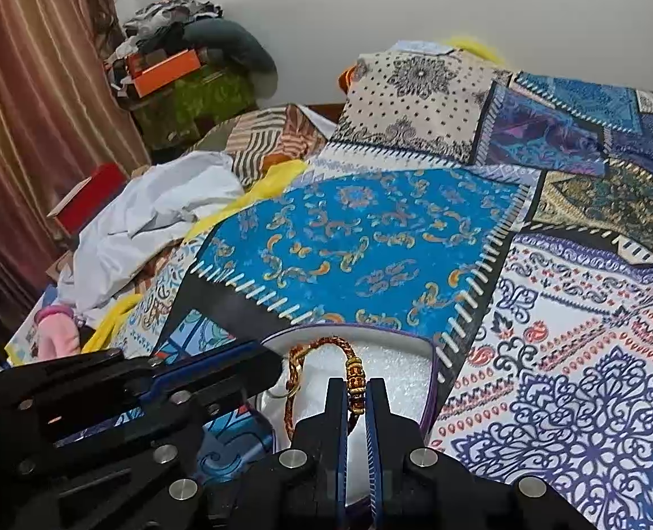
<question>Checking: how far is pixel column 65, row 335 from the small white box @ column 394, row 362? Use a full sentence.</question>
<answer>Between pixel column 65, row 335 and the small white box @ column 394, row 362, the distance is 60.2 cm.</answer>
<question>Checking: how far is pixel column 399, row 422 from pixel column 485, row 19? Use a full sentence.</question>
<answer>Between pixel column 399, row 422 and pixel column 485, row 19, the distance is 138.0 cm.</answer>
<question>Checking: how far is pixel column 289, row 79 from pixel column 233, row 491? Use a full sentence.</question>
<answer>Between pixel column 289, row 79 and pixel column 233, row 491, the distance is 172.1 cm.</answer>
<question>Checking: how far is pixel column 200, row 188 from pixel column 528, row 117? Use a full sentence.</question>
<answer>Between pixel column 200, row 188 and pixel column 528, row 117, the distance is 67.2 cm.</answer>
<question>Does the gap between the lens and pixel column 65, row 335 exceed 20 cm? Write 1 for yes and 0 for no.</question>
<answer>1</answer>
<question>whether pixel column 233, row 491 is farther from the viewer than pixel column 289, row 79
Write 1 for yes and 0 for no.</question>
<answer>0</answer>
